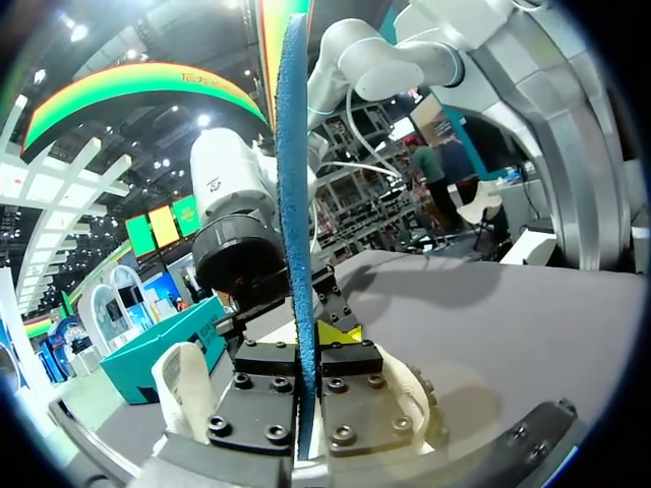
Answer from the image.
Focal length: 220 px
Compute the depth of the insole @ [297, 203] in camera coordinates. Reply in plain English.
The distance from the camera to the insole @ [297, 203] is 0.066 m.
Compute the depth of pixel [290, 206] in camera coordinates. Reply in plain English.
The distance from the camera to pixel [290, 206] is 0.066 m.
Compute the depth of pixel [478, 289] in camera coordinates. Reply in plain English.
The distance from the camera to pixel [478, 289] is 0.260 m.
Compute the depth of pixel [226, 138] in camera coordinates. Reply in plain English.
The distance from the camera to pixel [226, 138] is 0.271 m.
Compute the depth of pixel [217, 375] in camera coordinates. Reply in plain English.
The distance from the camera to pixel [217, 375] is 0.375 m.
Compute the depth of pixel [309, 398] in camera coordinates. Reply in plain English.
The distance from the camera to pixel [309, 398] is 0.075 m.
